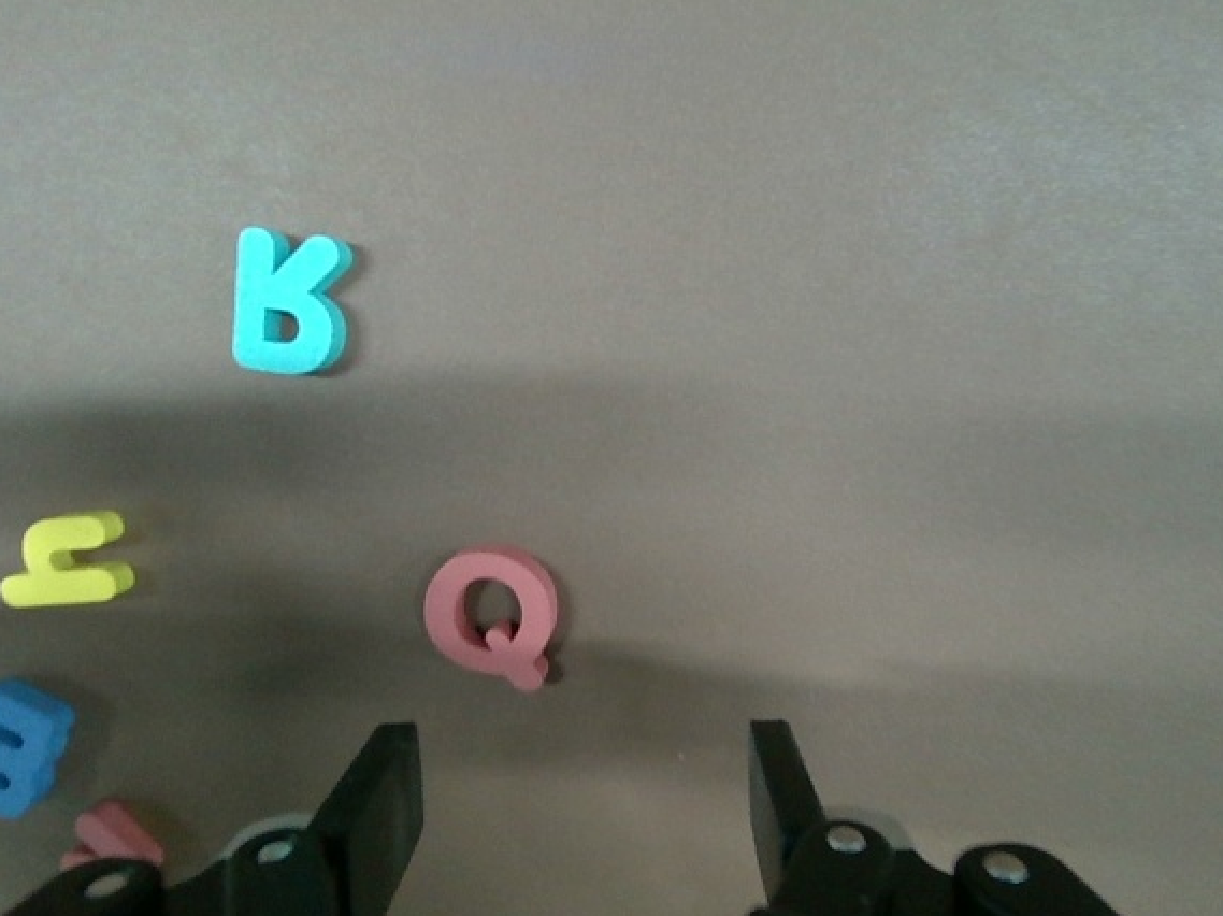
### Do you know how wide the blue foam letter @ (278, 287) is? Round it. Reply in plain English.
1 inch, roughly.

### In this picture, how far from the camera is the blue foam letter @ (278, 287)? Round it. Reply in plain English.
It's roughly 8 inches from the lens.

